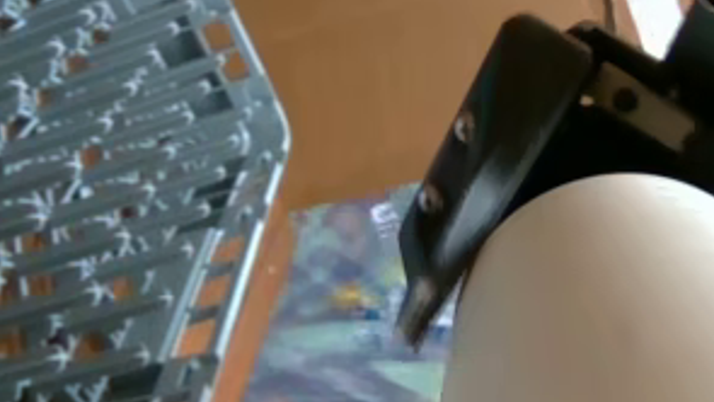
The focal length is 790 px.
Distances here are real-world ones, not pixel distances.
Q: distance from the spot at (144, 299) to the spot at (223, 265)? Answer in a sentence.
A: That's roughly 3.6 in.
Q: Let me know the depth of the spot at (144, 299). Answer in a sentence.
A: The depth is 21.2 in.
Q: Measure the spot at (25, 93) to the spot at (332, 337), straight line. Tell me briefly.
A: Roughly 26.2 in in a straight line.
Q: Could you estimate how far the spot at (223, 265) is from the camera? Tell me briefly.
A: 24.4 in, roughly.
